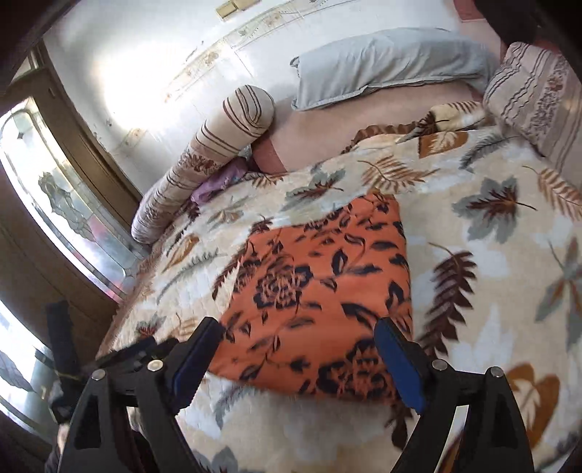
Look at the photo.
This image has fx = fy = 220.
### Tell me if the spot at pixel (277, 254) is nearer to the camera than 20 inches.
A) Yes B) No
A

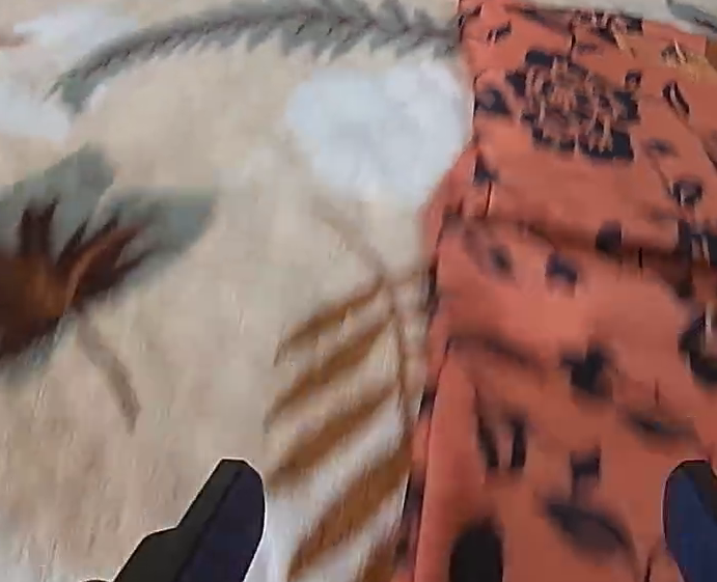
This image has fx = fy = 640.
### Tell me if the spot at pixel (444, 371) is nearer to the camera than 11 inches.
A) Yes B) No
A

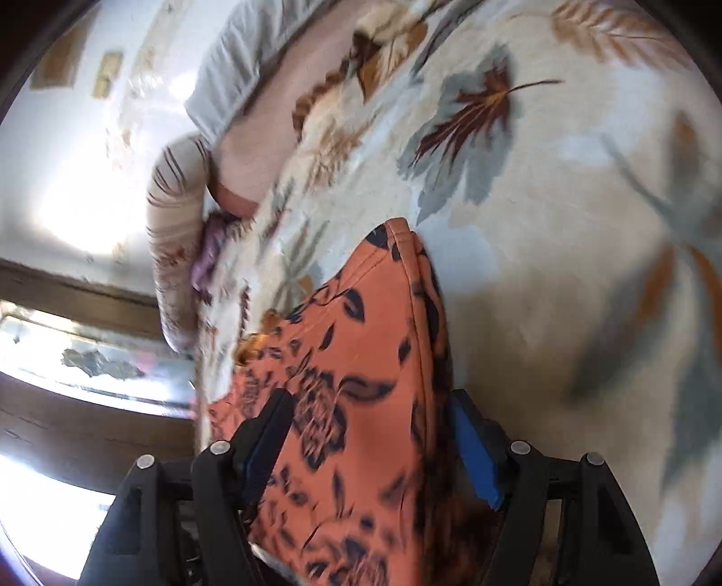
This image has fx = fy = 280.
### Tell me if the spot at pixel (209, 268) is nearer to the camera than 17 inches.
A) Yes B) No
B

